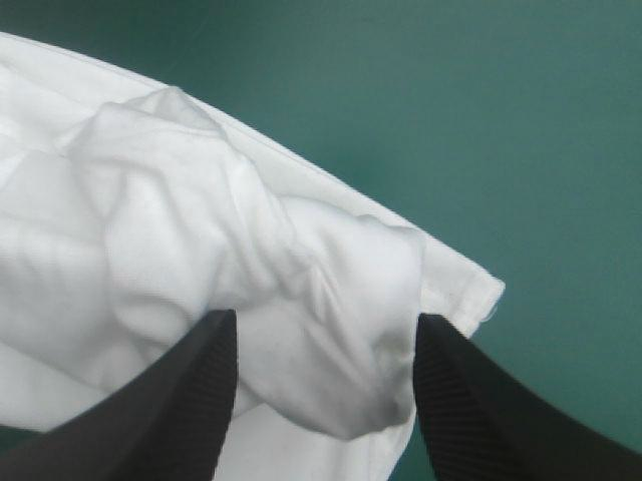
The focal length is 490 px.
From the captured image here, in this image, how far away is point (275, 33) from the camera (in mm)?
183

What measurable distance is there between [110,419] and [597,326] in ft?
0.591

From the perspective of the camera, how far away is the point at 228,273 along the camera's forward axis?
0.378ft

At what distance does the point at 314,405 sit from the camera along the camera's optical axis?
122 millimetres

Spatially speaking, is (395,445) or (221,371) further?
(395,445)

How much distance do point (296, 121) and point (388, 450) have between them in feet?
0.433

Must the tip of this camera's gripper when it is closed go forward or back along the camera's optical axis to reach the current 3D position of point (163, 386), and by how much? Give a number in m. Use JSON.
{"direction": "back", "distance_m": 0.038}

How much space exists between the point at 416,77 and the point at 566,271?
9.2 cm

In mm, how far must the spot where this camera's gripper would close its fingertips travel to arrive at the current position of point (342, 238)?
27

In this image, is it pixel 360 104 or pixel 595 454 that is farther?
pixel 360 104

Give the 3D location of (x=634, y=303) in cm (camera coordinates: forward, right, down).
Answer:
(19.0, 11.9, 3.3)

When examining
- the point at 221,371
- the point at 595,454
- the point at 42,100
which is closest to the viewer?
the point at 595,454

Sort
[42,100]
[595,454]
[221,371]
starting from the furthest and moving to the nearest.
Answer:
1. [42,100]
2. [221,371]
3. [595,454]

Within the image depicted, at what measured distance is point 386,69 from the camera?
0.184 meters

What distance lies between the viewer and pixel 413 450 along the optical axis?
196 millimetres

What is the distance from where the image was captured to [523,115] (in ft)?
0.604

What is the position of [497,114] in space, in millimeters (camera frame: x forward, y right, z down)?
(184, 65, -38)

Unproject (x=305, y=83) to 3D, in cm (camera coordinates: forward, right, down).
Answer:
(18.5, -0.5, -5.0)

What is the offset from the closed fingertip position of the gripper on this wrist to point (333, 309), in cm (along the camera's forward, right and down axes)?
(-0.5, 0.2, -1.0)

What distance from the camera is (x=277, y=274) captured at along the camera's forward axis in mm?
118

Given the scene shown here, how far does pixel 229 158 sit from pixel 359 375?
60mm

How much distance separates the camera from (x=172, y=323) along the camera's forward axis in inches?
4.42

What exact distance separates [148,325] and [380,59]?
0.125 meters

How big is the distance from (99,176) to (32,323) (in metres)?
0.042

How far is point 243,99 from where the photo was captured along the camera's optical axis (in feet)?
0.609

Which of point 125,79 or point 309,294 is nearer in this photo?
point 309,294

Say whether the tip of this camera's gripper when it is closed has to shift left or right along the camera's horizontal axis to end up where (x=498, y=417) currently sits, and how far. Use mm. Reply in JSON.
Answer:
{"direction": "right", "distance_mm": 26}
